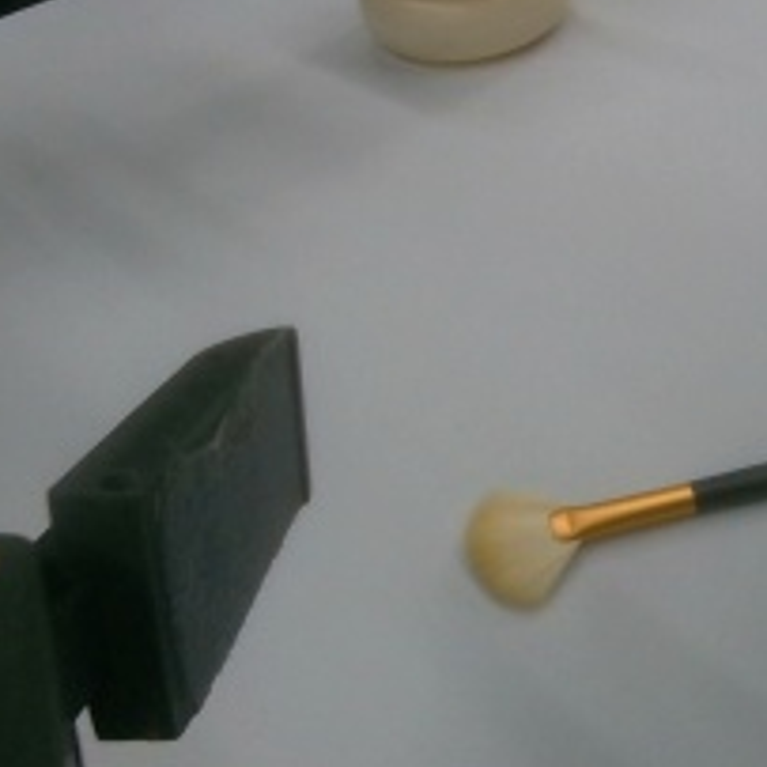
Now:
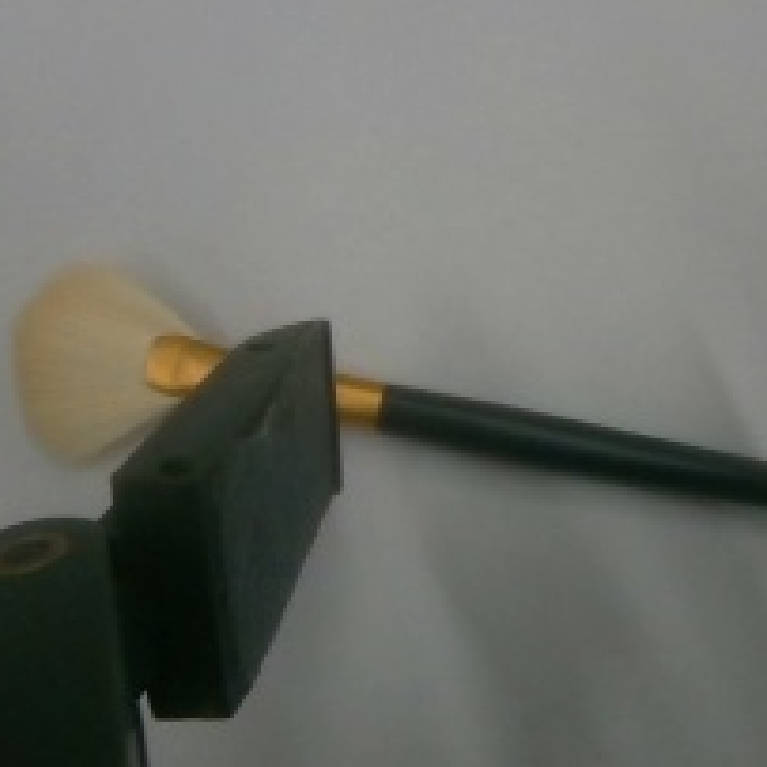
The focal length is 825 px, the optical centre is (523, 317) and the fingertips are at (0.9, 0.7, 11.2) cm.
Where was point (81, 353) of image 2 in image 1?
[508, 538]
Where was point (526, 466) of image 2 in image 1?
out of view
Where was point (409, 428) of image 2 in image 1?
[716, 501]
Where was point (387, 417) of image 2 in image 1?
[700, 500]
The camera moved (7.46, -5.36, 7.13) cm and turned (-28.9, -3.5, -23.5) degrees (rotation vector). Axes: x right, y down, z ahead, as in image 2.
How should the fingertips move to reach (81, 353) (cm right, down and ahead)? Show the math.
Same point in image 1: (508, 538)
Lens distortion: small
Corrected for the turn = (508, 538) rotated by (28.9, 3.5, 23.5) degrees = (557, 111)
Disparity in x = 557 - 81 = 476 px
Pixels from centre = 557 - 523 = 34 px
Depth = (focal length * move right - pixels from centre * move ahead) / disparity = (825 * 7.46 - 34 * 7.13) / 476 = (6154.5 - 242.42) / 476 = 5912.08 / 476 = 12.4 cm
Right of the camera = (x - centre x) * depth / focal length = (81 - 523) * 12.4 / 825 = -6.6 cm
Down from the camera = (y - centre y) * depth / focal length = (353 - 317) * 12.4 / 825 = 0.5 cm
Offset = (right, down, depth) - fingertips = (-6.6, 0.5, 12.4) - (0.9, 0.7, 11.2) = (-7.5, -0.2, 1.2) cm
If I closed now, would that point be between the fingertips? no
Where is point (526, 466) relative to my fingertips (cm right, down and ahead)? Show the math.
Same point in image 1: out of view, so can't triangulate
Depth: about 12.7 cm
Right of the camera = (x - centre x) * depth / focal length = (526 - 523) * 12.7 / 825 = 0.0 cm
Down from the camera = (y - centre y) * depth / focal length = (466 - 317) * 12.7 / 825 = 2.3 cm
Offset = (right, down, depth) - fingertips = (0.0, 2.3, 12.7) - (0.9, 0.7, 11.2) = (-0.9, 1.6, 1.5) cm
If I closed now, would that point be between the fingertips? no
